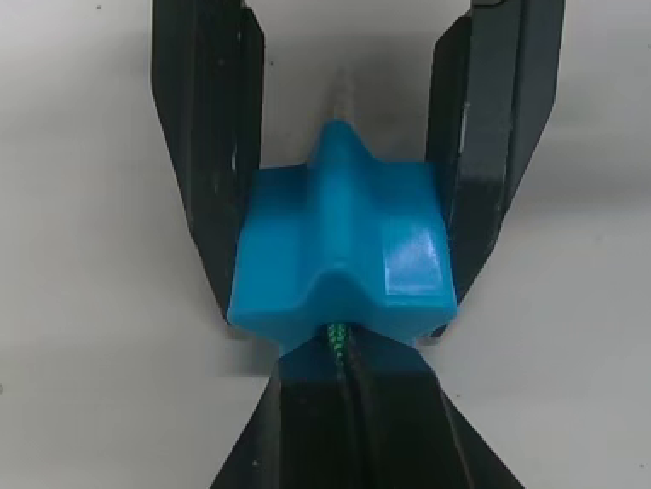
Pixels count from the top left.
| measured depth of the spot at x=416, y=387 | 2.9in |
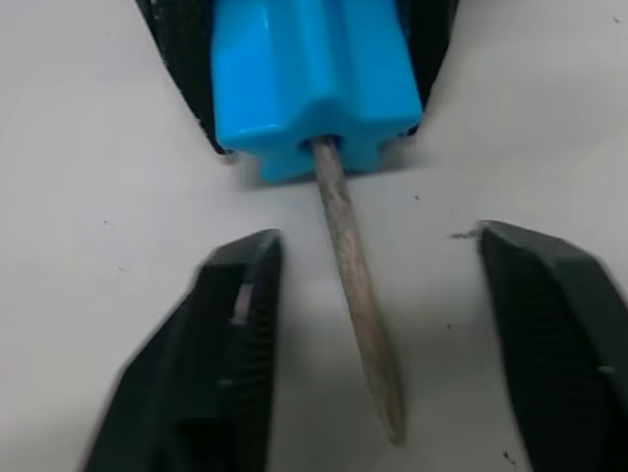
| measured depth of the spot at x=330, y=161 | 3.6in |
